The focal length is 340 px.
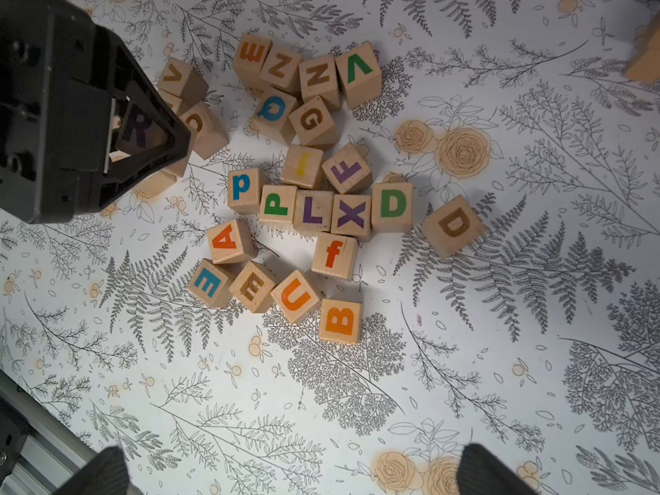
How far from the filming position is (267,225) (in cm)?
29.0

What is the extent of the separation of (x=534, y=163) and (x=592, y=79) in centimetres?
7.0

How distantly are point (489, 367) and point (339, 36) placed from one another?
289 mm

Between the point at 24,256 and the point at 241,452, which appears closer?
the point at 241,452

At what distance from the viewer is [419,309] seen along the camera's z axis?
0.275m

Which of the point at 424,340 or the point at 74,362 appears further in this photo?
the point at 74,362

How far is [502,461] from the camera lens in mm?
251

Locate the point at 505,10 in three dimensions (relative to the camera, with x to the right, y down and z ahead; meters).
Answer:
(0.138, -0.176, 0.307)

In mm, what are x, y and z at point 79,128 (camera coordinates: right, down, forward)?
(-83, -37, 106)

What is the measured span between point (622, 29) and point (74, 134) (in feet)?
1.214

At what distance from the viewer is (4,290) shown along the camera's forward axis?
329mm

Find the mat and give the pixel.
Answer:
[482,385]

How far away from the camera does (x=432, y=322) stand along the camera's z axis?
27.2 cm

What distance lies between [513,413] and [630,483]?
7.5 cm

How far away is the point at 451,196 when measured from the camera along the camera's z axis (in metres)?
0.286

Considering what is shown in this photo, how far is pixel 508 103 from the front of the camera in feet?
0.963

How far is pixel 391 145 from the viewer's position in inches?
11.80

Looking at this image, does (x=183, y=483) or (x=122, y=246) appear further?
(x=122, y=246)
